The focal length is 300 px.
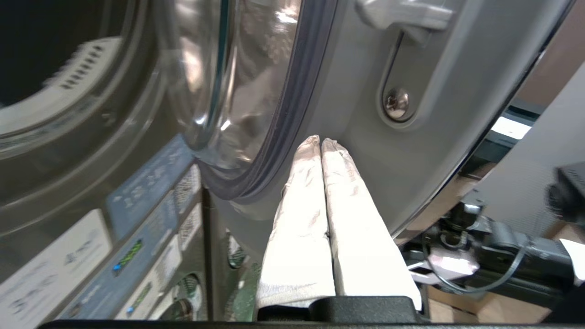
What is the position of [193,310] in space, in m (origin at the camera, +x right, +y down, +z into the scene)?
(-0.311, 0.441, 0.919)

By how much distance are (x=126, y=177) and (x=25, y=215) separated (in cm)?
15.2

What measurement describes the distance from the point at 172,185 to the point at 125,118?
0.656ft

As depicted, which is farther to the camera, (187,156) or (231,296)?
(231,296)

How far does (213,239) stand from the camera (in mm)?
965

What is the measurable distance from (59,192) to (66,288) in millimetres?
127

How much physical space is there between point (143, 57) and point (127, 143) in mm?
145

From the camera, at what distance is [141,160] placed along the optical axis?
0.52 metres

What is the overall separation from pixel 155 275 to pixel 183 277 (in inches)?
7.31

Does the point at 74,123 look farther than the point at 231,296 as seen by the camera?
No

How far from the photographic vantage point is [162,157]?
58.6 centimetres

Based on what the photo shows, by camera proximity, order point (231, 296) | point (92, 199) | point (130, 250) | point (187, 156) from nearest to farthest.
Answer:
point (92, 199) → point (130, 250) → point (187, 156) → point (231, 296)

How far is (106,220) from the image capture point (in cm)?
44.8

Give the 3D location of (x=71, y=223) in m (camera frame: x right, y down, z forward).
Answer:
(-0.291, 0.073, 0.390)

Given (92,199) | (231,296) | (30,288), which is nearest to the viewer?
(30,288)

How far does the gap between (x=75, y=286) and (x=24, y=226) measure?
4.62 inches

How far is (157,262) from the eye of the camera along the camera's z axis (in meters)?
0.63

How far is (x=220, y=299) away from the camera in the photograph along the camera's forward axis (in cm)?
114.7

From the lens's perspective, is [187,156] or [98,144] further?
[187,156]

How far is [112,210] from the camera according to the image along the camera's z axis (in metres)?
0.46

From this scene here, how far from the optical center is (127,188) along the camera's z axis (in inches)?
19.28

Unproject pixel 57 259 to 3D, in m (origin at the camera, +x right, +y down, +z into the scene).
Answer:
(-0.296, 0.115, 0.371)

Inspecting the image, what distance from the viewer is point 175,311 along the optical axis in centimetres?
77.9
